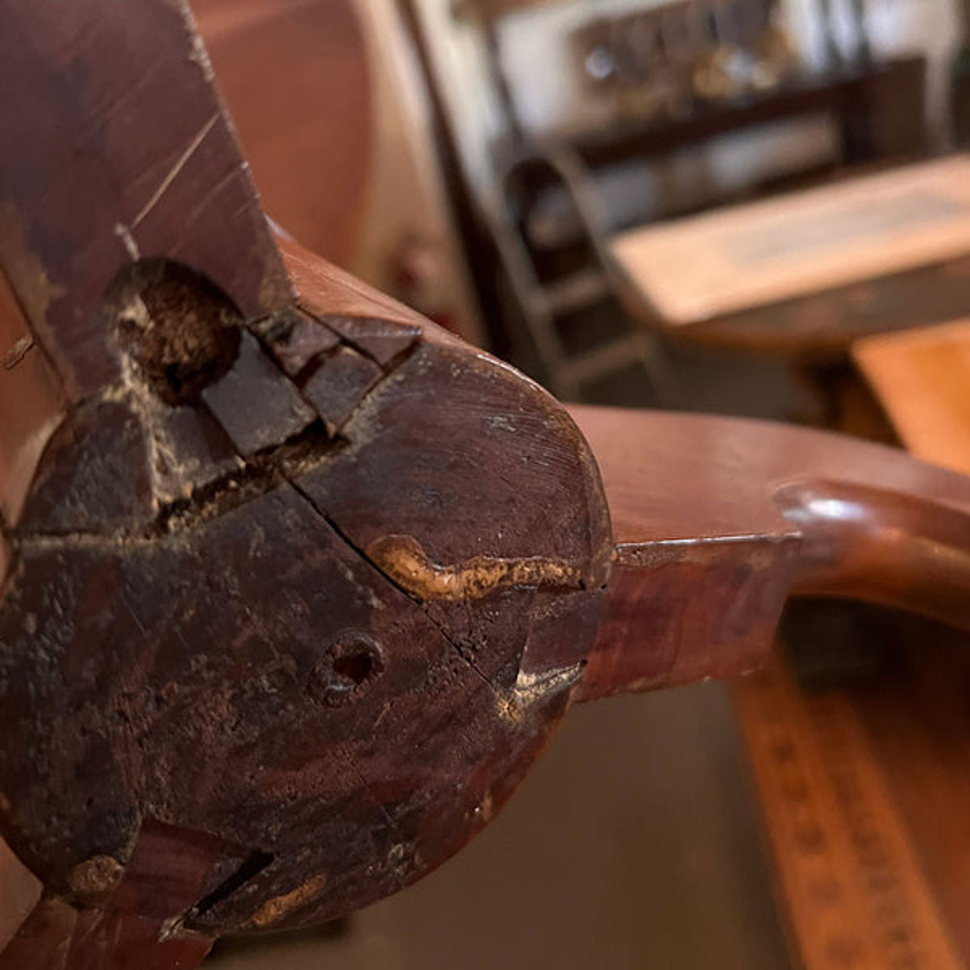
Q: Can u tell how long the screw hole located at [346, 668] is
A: 1.1 centimetres
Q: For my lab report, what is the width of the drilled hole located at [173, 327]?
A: 1.8 centimetres
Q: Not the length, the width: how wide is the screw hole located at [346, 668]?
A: 0.8 centimetres
